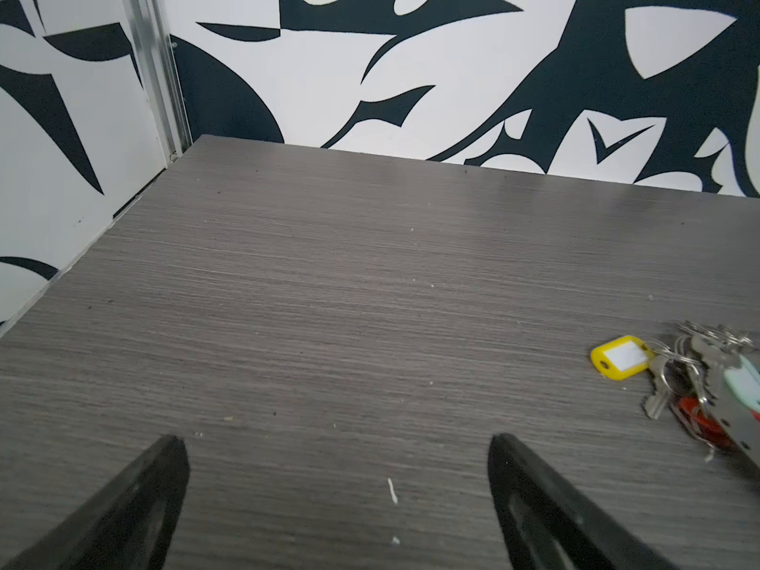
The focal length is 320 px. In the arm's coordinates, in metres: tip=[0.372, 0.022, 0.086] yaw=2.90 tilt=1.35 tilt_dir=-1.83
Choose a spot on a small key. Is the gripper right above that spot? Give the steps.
Small key: pixel (659, 400)
Spot straight below the gripper: (319, 533)
Error right in the image ≈ 0.212 m
Error up in the image ≈ 0.063 m
Image right, in the arm's axes = (cos(yaw), sin(yaw)) = (cos(2.90), sin(2.90)) = (-0.971, 0.239)
Image up, in the arm's axes = (-sin(yaw), cos(yaw)) = (-0.239, -0.971)
Move = error right × image right + error up × image up = 0.212 × (-0.971, 0.239) + 0.063 × (-0.239, -0.971) = (-0.221, -0.011) m
New position = tip + move = (0.372, 0.022) + (-0.221, -0.011) = (0.151, 0.011) m
Length of the move = √((-0.221)² + (-0.011)²) = 0.221 m
Lined up (within 0.02 m)? 0.221 ≥ 0.02, so no
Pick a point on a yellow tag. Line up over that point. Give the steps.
Yellow tag: pixel (621, 359)
Spot straight below the gripper: (319, 533)
Error right in the image ≈ 0.203 m
Error up in the image ≈ 0.088 m
Image right, in the arm's axes = (cos(yaw), sin(yaw)) = (cos(2.90), sin(2.90)) = (-0.971, 0.239)
Image up, in the arm's axes = (-sin(yaw), cos(yaw)) = (-0.239, -0.971)
Move = error right × image right + error up × image up = 0.203 × (-0.971, 0.239) + 0.088 × (-0.239, -0.971) = (-0.218, -0.037) m
New position = tip + move = (0.372, 0.022) + (-0.218, -0.037) = (0.154, -0.015) m
Length of the move = √((-0.218)² + (-0.037)²) = 0.221 m
Lined up to begin with (within 0.02 m)? 0.221 ≥ 0.02, so no
